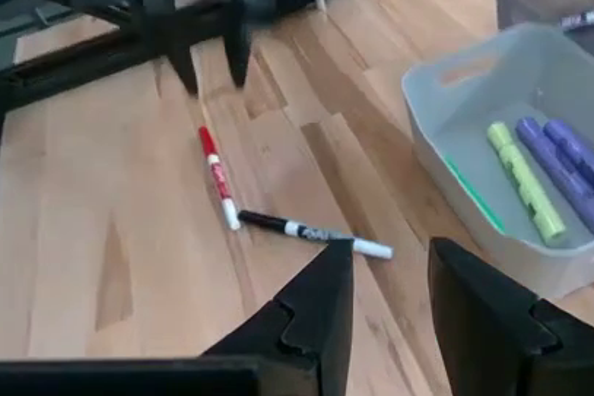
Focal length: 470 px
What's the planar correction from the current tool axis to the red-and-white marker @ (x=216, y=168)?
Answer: Left: 13.5 cm, down: 9.4 cm
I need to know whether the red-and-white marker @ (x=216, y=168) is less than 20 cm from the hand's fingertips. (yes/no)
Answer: no
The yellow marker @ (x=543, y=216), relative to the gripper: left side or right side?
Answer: Right!
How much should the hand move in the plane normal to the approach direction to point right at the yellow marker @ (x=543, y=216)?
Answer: Right: 13.2 cm, down: 9.4 cm
